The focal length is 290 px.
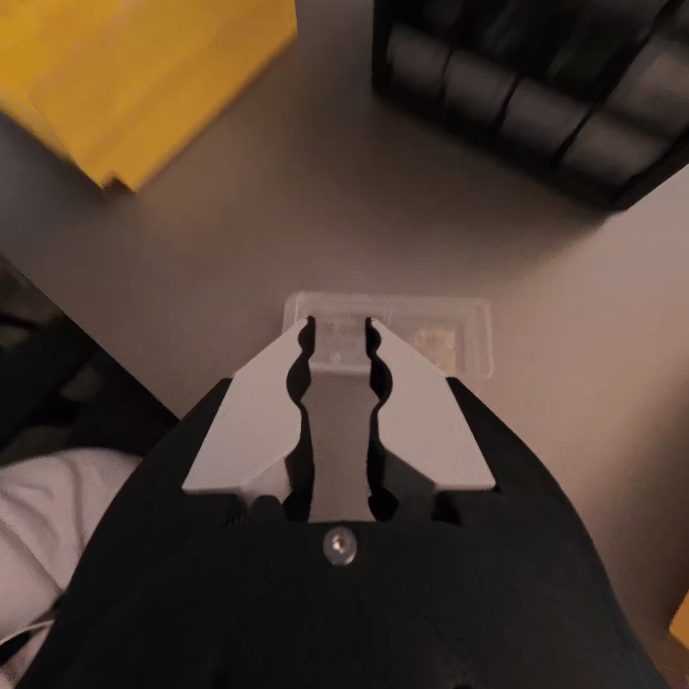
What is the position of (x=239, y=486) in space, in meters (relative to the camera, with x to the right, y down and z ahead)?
(-0.023, 0.031, 0.063)

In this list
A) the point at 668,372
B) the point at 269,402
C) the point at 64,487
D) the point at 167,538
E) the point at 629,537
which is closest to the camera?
the point at 167,538

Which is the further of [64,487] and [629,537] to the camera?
[64,487]

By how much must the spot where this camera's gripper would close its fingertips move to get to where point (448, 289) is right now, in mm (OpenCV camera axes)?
(92, -35, 99)

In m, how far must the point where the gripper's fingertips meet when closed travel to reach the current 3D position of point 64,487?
0.301

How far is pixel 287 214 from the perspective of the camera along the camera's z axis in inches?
11.02

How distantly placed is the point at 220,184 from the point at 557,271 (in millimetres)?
328

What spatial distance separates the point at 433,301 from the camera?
25.1cm

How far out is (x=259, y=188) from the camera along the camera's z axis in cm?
28.9

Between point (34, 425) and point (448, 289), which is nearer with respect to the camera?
point (448, 289)

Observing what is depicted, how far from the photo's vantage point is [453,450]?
7.1 cm

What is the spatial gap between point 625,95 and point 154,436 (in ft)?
1.766

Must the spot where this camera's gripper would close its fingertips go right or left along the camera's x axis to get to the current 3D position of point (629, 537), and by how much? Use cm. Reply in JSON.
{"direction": "right", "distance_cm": 20.2}

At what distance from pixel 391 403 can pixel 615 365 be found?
0.248m

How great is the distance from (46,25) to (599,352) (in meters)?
0.626

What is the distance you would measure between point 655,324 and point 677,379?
1.77 inches

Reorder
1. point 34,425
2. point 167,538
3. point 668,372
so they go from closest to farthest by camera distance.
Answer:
point 167,538
point 668,372
point 34,425

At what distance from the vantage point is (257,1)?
0.910 ft

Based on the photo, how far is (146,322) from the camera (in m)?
0.261

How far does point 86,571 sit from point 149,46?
1.159 ft

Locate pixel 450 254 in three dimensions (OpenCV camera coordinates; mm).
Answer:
(96, -81, 260)

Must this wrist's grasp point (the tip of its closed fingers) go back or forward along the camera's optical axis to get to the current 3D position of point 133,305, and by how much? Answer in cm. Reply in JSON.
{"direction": "forward", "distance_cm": 11.3}

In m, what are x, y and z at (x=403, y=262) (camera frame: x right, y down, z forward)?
(0.053, -0.074, 0.261)

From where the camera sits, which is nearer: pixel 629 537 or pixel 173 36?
pixel 629 537

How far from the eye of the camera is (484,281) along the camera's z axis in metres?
0.252

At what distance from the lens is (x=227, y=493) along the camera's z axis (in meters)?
0.062

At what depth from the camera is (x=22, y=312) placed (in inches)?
42.20
